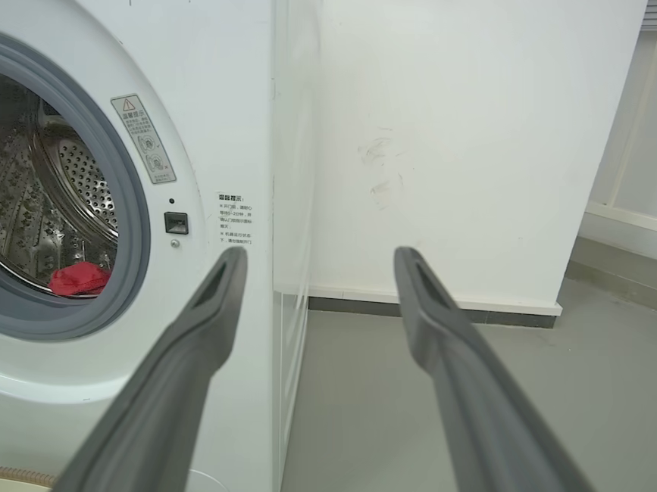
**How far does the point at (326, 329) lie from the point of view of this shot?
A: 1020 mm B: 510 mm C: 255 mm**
A

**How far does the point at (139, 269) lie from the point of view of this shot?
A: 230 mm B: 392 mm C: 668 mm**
B

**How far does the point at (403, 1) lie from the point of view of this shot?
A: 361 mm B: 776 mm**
B

